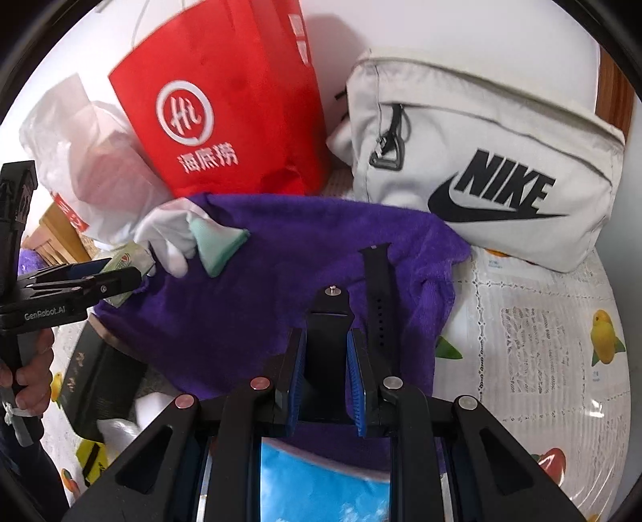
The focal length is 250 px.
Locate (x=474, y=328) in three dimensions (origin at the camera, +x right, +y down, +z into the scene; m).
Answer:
(0.122, 0.046, 0.174)

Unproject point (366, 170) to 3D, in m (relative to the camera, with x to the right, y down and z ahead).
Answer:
(0.039, -0.100, 0.223)

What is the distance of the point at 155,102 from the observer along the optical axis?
0.180 m

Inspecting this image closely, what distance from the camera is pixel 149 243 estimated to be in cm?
22.4

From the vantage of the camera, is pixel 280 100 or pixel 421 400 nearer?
pixel 421 400

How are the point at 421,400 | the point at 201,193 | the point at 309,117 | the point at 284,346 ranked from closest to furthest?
the point at 421,400, the point at 284,346, the point at 309,117, the point at 201,193

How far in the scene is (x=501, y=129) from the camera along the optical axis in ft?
0.457

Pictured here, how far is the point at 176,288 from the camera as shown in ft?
0.803

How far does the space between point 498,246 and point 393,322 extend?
136 mm

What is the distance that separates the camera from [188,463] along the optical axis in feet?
0.144

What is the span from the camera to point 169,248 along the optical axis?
0.235m

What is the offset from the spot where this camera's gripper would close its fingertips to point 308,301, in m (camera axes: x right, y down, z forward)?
(-0.016, -0.013, 0.079)

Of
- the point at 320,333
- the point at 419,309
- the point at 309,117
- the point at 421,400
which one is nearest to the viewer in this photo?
the point at 421,400

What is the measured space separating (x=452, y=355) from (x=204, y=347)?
8.29 inches

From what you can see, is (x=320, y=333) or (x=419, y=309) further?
(x=419, y=309)

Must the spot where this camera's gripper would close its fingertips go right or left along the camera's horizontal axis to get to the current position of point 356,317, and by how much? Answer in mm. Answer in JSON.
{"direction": "right", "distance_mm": 22}

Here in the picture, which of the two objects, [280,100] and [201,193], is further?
[201,193]

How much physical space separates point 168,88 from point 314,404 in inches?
12.32

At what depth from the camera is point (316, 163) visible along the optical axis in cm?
27.9

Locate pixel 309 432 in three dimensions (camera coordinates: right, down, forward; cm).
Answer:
(-1.2, 10.7, 14.0)

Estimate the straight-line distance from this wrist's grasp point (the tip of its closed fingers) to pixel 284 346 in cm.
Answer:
7.2

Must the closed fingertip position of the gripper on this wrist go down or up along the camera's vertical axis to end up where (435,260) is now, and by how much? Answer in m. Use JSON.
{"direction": "up", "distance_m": 0.046}

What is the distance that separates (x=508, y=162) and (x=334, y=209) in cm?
17.3

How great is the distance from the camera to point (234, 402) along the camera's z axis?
0.068 meters

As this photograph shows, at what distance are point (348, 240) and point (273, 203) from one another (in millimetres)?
94

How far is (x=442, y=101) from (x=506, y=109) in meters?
0.059

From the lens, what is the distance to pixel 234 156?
0.237 m
